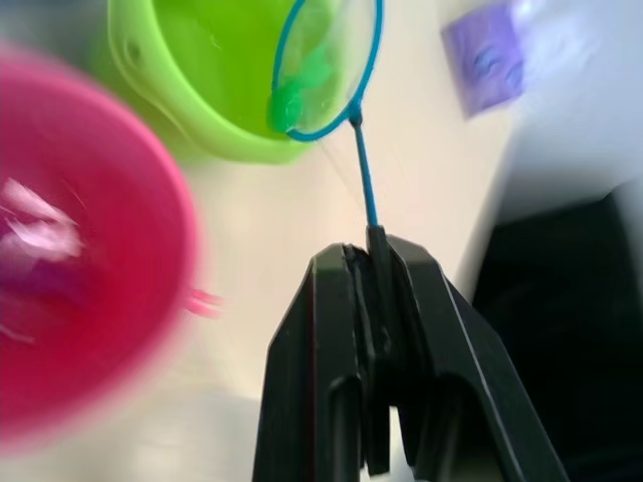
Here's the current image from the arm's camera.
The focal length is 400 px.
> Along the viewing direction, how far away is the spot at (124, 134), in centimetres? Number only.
14.2
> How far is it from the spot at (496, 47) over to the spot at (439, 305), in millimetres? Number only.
576
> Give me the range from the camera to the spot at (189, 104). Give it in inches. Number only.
6.2
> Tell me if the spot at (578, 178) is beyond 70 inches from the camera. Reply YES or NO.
NO.
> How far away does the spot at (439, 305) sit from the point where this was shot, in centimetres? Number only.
6.4
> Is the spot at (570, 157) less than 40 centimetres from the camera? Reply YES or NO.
NO.
